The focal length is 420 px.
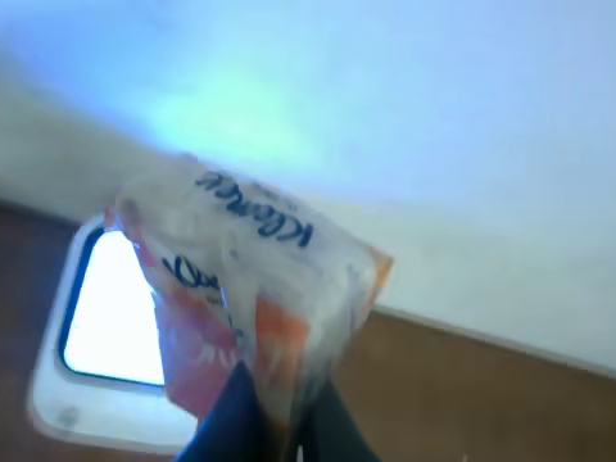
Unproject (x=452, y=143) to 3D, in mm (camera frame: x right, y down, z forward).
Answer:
(69, -42, 206)

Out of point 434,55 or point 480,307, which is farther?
point 480,307

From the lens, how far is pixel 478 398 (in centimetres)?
33.6

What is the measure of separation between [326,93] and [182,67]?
0.069 m

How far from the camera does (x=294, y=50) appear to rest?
17.8cm

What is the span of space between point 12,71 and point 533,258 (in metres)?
0.319

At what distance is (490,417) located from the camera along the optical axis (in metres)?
0.330

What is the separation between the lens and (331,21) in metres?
0.166

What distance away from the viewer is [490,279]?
295 millimetres

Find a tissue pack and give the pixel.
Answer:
(256, 289)

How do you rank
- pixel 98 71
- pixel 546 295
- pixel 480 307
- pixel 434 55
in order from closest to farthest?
pixel 434 55
pixel 98 71
pixel 546 295
pixel 480 307

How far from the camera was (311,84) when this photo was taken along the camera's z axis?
191 mm

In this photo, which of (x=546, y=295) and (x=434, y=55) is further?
(x=546, y=295)

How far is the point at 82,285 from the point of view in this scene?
220 mm

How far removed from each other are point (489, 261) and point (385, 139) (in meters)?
0.123

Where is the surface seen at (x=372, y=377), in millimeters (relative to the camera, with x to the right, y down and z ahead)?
(49, 112, 321)

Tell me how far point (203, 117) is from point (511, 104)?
5.73 inches

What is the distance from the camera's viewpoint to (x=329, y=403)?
0.237 ft
